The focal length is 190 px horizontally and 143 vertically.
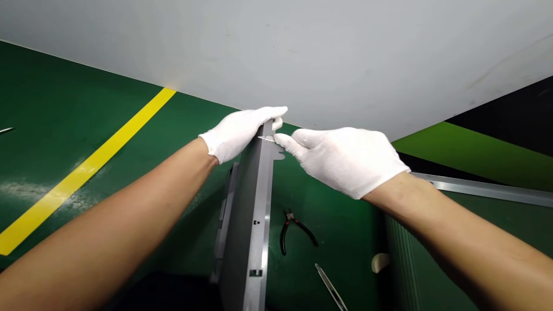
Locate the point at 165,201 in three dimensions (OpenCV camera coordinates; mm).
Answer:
(-122, 67, 203)

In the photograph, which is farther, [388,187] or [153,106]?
[153,106]

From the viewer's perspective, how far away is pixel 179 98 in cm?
67.3

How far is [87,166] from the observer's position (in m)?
0.492

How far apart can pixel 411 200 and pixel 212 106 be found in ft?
2.330

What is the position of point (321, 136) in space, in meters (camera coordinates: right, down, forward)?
(0.045, -0.026, 0.199)

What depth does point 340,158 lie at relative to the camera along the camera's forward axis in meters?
0.193

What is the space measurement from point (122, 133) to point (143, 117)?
9.5 cm

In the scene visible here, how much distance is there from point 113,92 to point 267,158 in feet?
2.276

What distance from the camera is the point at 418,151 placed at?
1.090 m

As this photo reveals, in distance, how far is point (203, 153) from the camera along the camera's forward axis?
231 millimetres

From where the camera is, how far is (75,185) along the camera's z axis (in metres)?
0.464

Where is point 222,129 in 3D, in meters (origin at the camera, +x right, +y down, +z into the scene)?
(-0.071, -0.045, 0.239)

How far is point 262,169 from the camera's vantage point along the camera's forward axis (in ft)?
0.746

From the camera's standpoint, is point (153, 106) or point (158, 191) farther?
point (153, 106)

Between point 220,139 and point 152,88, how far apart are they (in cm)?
64.7

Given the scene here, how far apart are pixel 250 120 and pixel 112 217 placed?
7.83 inches

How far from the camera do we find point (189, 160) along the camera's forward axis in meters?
0.223

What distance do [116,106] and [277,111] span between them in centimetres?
61.9

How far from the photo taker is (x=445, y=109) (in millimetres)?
629
